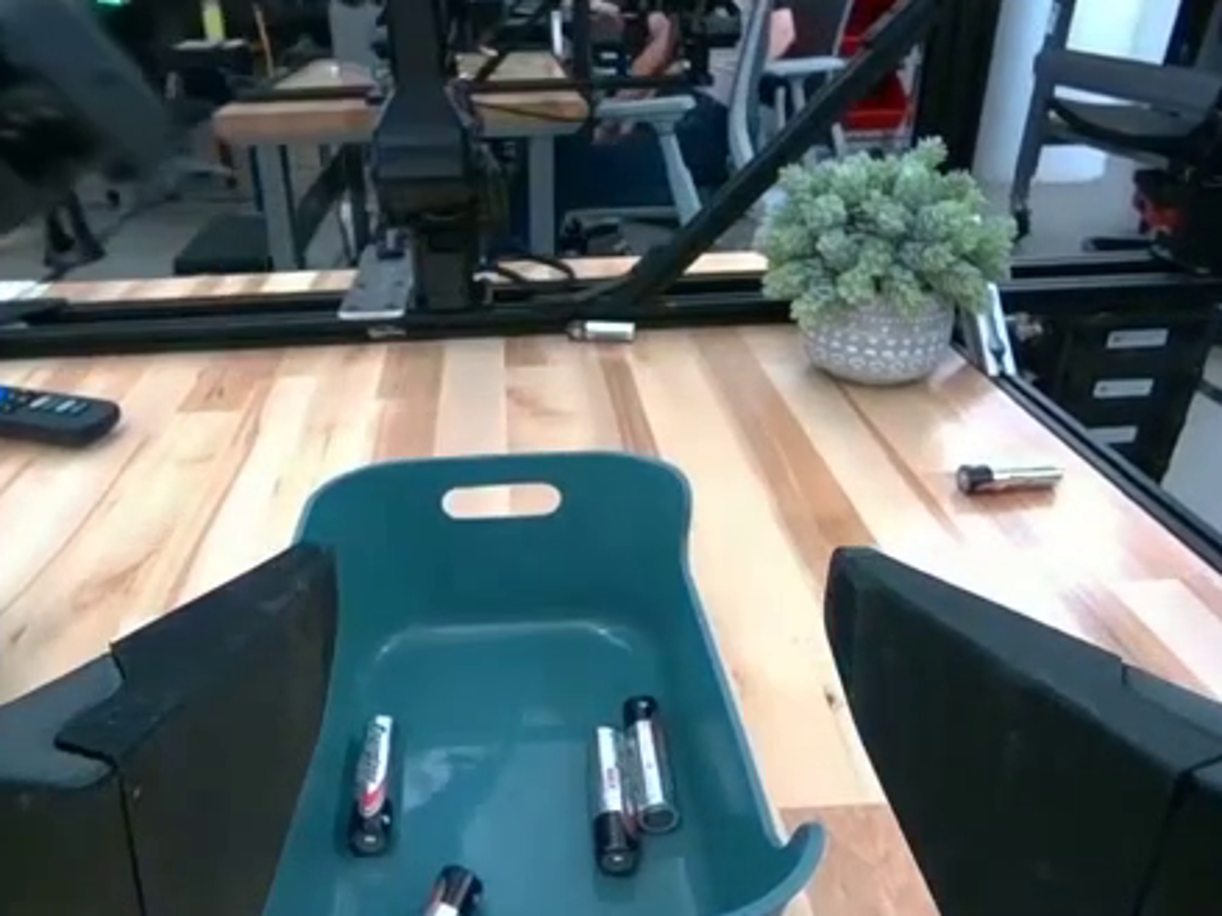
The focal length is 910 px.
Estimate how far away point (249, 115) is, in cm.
200.2
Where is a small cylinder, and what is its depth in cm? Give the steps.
Pixel: (649, 761)
Endpoints: (637, 697), (659, 831)
Apparent size = √((659 − 637)² + (831 − 697)²) = 136 px
Actual size ≈ 4.9 cm
Depth = focal length × actual size ÷ apparent size = 910 × 4.9 ÷ 136 = 32.8 cm
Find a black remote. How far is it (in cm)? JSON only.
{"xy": [18, 413], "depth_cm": 56.7}
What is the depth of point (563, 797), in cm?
30.7
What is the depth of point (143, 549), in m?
0.457
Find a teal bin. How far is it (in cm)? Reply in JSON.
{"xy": [519, 619], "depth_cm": 38.3}
